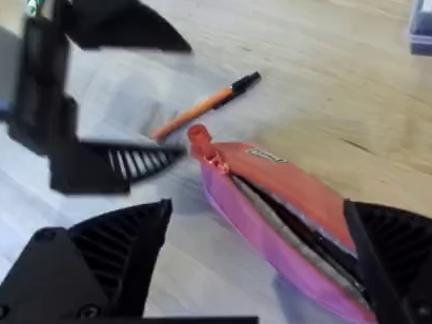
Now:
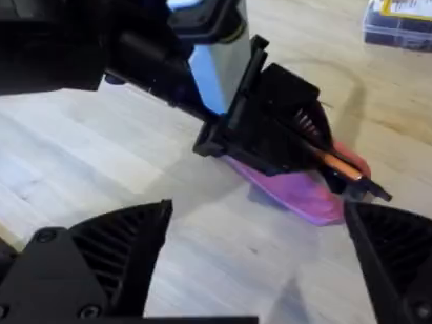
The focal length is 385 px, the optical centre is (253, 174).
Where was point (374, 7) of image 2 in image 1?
[424, 6]
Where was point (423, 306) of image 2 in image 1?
on the gripper
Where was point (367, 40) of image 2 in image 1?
[415, 52]
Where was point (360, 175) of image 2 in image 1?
hidden
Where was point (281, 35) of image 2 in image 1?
[293, 48]
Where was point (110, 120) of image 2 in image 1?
hidden
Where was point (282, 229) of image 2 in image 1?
[309, 323]
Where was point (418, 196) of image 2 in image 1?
out of view
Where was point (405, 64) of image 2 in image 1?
out of view
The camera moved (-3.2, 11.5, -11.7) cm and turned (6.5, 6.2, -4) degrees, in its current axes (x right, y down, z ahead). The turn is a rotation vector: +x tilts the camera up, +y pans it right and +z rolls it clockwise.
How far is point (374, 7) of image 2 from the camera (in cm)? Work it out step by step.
Same point in image 1: (424, 6)
Lens distortion: small
Corrected for the turn = (424, 6) rotated by (-6.5, -6.2, 4) degrees = (380, 71)
Shift in y = 71 - 7 = 64 px
Pixels from centre = 71 - 174 = -103 px
Depth = (focal length · move down - pixels from centre · move ahead) / shift = (385 · 11.5 - (-103) · (-11.7)) / 64 = (4427.5 - 1205.1) / 64 = 3222.4 / 64 = 50.4 cm
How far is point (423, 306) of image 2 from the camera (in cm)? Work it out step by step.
Same point in image 1: it moves with the camera, so can't triangulate
Depth by eye ≈ 10.8 cm
